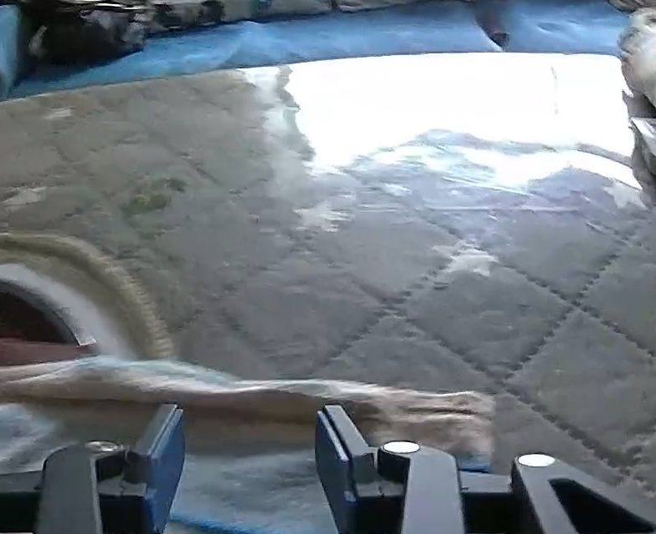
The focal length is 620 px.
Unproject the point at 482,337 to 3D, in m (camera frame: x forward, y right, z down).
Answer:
(0.238, 0.061, 0.027)

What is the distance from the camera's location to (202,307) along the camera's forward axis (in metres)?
0.26

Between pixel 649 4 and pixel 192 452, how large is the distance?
1.80m

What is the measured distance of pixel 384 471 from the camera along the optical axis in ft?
0.33

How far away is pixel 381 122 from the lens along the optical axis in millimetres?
373

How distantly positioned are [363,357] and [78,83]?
1.34 m

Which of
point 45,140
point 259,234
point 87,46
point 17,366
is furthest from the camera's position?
point 87,46

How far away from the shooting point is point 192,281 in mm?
276

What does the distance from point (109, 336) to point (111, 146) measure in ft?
0.58

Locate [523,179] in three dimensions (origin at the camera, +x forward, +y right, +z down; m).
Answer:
(0.316, 0.104, -0.045)

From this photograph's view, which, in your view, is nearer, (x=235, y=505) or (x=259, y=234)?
(x=235, y=505)

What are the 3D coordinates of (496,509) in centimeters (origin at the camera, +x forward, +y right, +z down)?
(8.8, 2.7, 3.7)

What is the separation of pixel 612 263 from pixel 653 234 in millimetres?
35

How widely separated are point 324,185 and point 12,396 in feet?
0.62

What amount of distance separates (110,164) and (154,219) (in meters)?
0.08

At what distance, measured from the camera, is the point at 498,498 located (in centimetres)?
8.9

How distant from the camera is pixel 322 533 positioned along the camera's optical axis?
176 millimetres

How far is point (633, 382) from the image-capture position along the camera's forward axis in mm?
215

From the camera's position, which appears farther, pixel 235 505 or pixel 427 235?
pixel 427 235

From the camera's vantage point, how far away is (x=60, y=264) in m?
0.29

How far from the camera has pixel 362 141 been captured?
1.172 ft

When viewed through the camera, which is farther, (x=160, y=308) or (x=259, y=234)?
(x=259, y=234)

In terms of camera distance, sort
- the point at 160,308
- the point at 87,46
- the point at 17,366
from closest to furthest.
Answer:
the point at 17,366
the point at 160,308
the point at 87,46
